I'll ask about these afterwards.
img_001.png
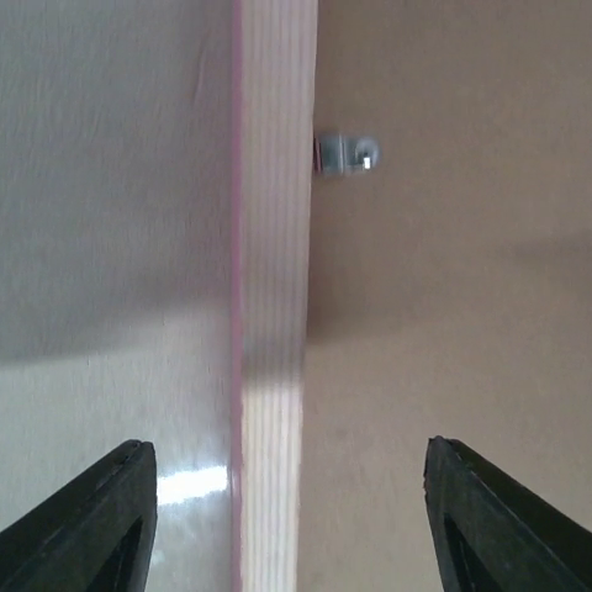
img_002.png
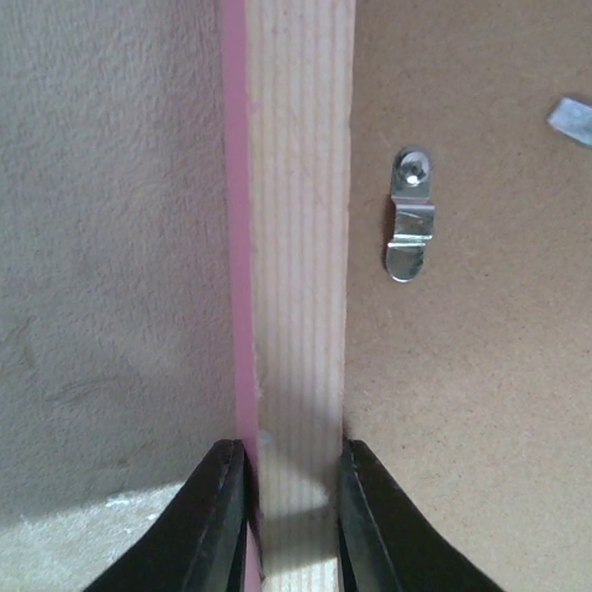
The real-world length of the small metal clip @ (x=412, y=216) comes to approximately 24 mm.
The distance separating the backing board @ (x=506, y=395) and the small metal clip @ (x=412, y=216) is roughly 48 mm.
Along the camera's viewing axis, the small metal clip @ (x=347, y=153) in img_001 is 112 mm out.
